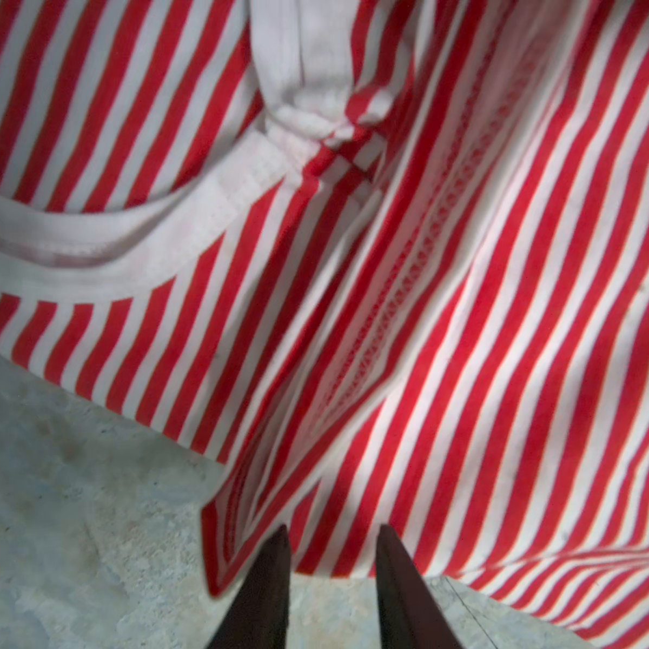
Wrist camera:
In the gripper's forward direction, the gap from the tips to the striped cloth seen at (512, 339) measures 0.031 m.
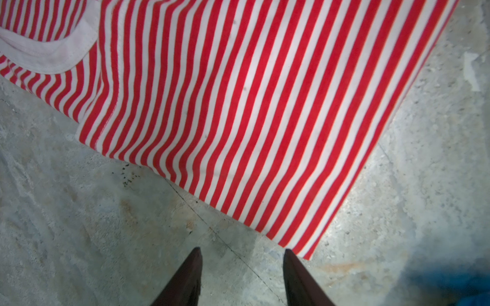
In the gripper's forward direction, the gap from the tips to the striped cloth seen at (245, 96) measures 0.061 m.
